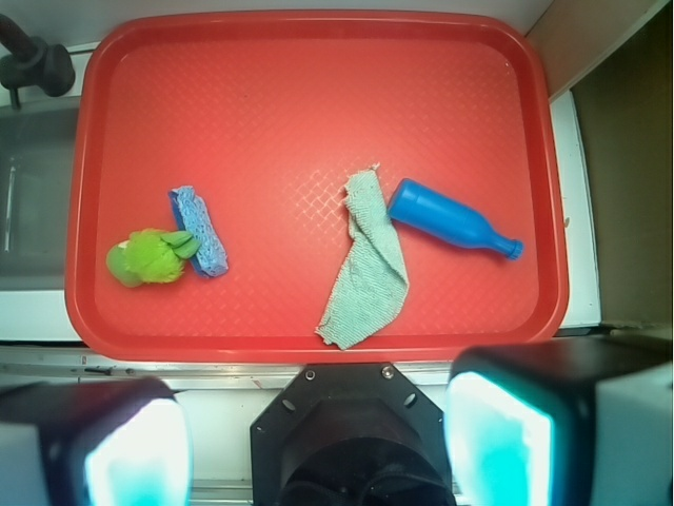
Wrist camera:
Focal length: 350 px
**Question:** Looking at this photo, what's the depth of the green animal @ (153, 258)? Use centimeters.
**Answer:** 24.6cm

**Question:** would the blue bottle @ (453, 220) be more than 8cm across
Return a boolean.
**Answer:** false

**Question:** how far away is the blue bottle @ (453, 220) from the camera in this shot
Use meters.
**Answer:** 0.268m

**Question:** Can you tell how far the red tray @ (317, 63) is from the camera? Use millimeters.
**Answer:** 301mm

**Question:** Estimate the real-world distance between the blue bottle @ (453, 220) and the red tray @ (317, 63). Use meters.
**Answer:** 0.180m

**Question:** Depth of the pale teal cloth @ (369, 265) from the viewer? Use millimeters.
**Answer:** 277mm

